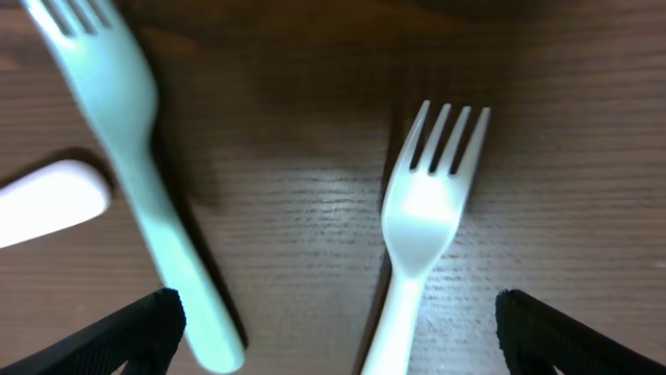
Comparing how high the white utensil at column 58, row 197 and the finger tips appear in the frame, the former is higher.
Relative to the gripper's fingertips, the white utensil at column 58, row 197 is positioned 0.097 meters left, 0.017 meters up and 0.033 meters forward.
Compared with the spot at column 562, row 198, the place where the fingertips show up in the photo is lower.
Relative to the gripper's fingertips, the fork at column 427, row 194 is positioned 0.030 meters right, 0.023 meters up and 0.025 meters forward.
